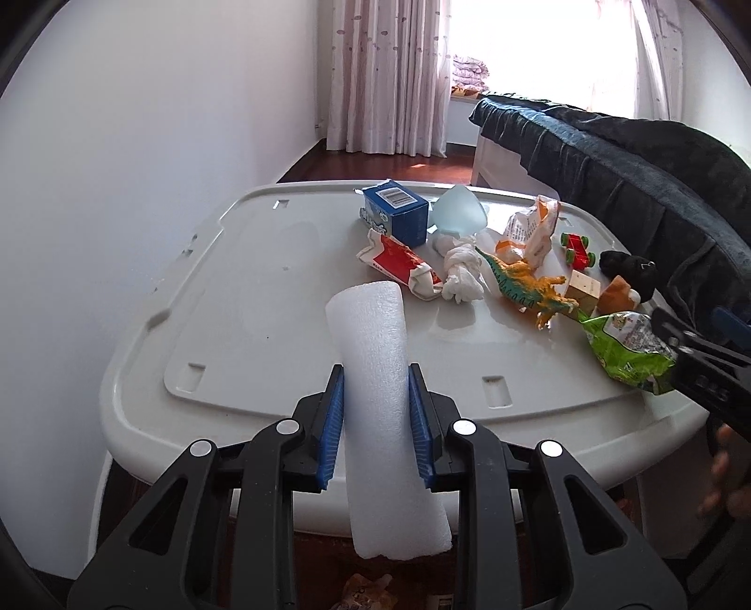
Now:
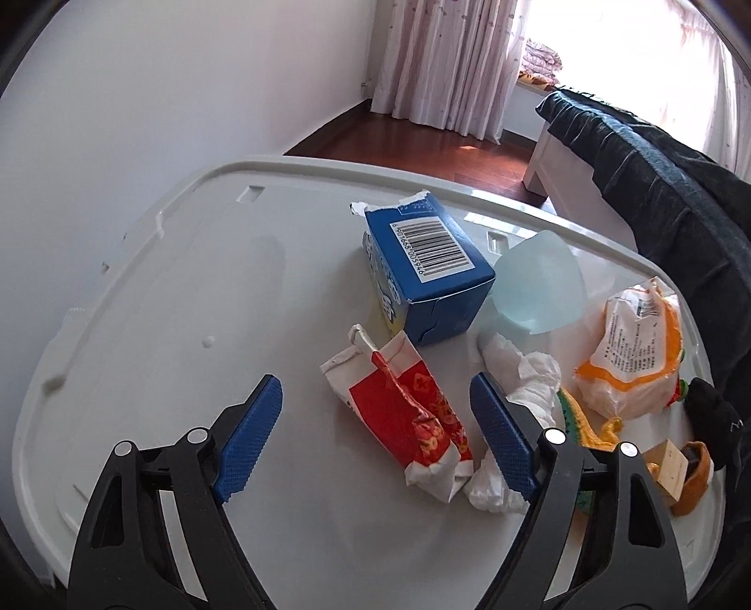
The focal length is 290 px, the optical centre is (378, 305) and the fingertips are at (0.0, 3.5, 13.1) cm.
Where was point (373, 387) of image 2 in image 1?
[384, 254]
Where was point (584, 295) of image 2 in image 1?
[483, 208]
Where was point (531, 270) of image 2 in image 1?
[454, 203]
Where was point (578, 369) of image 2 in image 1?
[496, 248]
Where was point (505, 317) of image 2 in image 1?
[444, 229]
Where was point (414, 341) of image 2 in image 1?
[399, 240]
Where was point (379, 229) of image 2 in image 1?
[371, 195]
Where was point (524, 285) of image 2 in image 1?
[449, 211]
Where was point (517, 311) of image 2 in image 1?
[450, 225]
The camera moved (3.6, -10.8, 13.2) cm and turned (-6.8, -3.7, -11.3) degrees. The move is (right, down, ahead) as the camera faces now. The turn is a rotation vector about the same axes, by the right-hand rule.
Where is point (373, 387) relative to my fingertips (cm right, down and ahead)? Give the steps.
In image 1: (384, 254)
Lens distortion: small
Without the rotation = (384, 254) rotated by (6.8, 3.7, 11.3) degrees = (417, 222)
Parallax in y = 222 - 387 = -165 px
Pixels from centre = 222 - 305 = -83 px
Depth = (focal length * move down - pixels from centre * move ahead) / parallax = (290 * (-10.8) - (-83) * 13.2) / (-165) = (-3132 - (-1095.6)) / (-165) = -2036.4 / (-165) = 12.3 cm
Right of the camera = (x - centre x) * depth / focal length = (373 - 378) * 12.3 / 290 = -0.2 cm
Down from the camera = (y - centre y) * depth / focal length = (387 - 305) * 12.3 / 290 = 3.5 cm
From the fingertips = (right, down, depth) - fingertips = (-0.2, 3.5, 12.3) - (0.0, 3.5, 13.1) = (-0.2, 0.0, -0.8) cm
Between the fingers? yes
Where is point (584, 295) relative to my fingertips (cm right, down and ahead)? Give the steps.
In image 1: (483, 208)
Lens distortion: too large to triangulate
Depth by eye: about 13.8 cm
Right of the camera: about 12.1 cm
Down from the camera: about -0.6 cm
From the fingertips = (right, down, depth) - fingertips = (12.1, -0.6, 13.8) - (0.0, 3.5, 13.1) = (12.1, -4.1, 0.7) cm
Between the fingers? no
